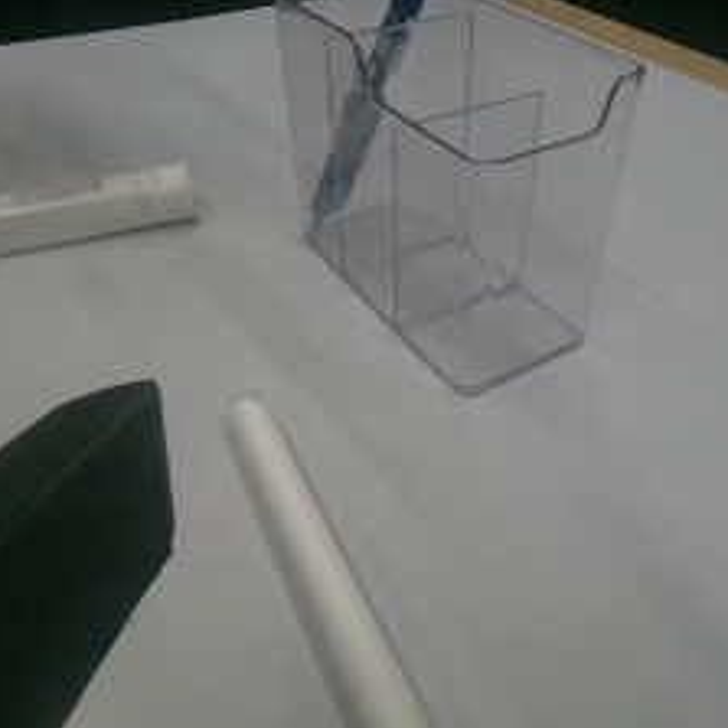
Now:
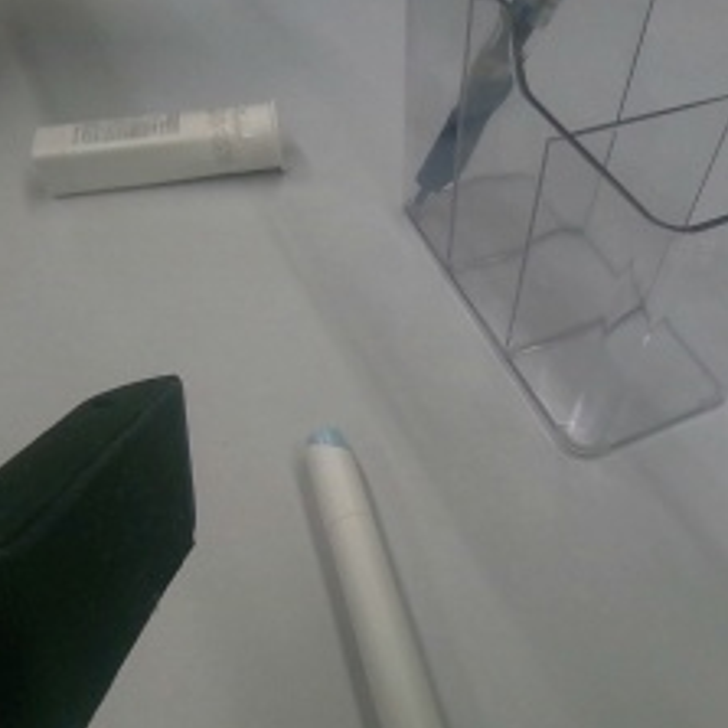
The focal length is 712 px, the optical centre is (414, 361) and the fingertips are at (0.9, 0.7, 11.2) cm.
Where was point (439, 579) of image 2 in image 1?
[355, 497]
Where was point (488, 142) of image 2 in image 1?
[365, 178]
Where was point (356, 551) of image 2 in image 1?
[279, 476]
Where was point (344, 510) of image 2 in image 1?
[264, 446]
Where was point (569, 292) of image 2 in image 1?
[448, 280]
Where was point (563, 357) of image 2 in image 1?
[444, 325]
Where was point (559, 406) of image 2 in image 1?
[445, 360]
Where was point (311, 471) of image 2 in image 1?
[236, 426]
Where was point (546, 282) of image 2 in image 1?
[428, 276]
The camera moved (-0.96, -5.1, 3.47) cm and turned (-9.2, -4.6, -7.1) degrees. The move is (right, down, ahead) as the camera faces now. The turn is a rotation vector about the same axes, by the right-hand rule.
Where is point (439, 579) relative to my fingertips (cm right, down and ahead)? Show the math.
In image 1: (355, 497)
Lens distortion: small
Without the rotation = (355, 497) rotated by (9.2, 4.6, 7.1) degrees = (404, 376)
Parallax in y = 376 − 579 = -203 px
Pixels from centre = 376 − 361 = 15 px
Depth = (focal length × move down − pixels from centre × move ahead) ÷ parallax = (712 × (-5.1) − 15 × 3.47) ÷ (-203) = (-3631.2 − 52.05) ÷ (-203) = -3683.25 ÷ (-203) = 18.1 cm
Right of the camera = (x − centre x) × depth ÷ focal length = (439 − 414) × 18.1 ÷ 712 = 0.6 cm
Down from the camera = (y − centre y) × depth ÷ focal length = (579 − 361) × 18.1 ÷ 712 = 5.5 cm
Offset = (right, down, depth) − fingertips = (0.6, 5.5, 18.1) − (0.9, 0.7, 11.2) = (-0.3, 4.8, 6.9) cm
Is that point where the fingertips would close? no
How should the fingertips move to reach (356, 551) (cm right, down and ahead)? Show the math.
In image 1: (279, 476)
Lens distortion: small
Without the rotation = (279, 476) rotated by (9.2, 4.6, 7.1) degrees = (333, 347)
Parallax in y = 347 − 551 = -204 px
Pixels from centre = 347 − 361 = -14 px
Depth = (focal length × move down − pixels from centre × move ahead) ÷ parallax = (712 × (-5.1) − (-14) × 3.47) ÷ (-204) = (-3631.2 − (-48.58)) ÷ (-204) = -3582.62 ÷ (-204) = 17.6 cm
Right of the camera = (x − centre x) × depth ÷ focal length = (356 − 414) × 17.6 ÷ 712 = -1.4 cm
Down from the camera = (y − centre y) × depth ÷ focal length = (551 − 361) × 17.6 ÷ 712 = 4.7 cm
Offset = (right, down, depth) − fingertips = (-1.4, 4.7, 17.6) − (0.9, 0.7, 11.2) = (-2.3, 4.0, 6.4) cm
Is that point where the fingertips would close? no
